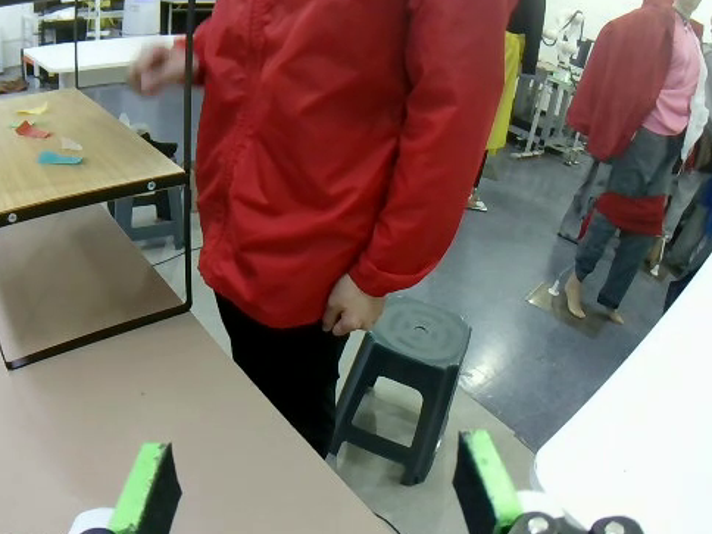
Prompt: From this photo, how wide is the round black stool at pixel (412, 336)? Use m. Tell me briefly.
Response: Around 0.27 m, I'd say.

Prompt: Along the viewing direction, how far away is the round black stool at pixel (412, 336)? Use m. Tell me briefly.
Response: Roughly 1.31 m.

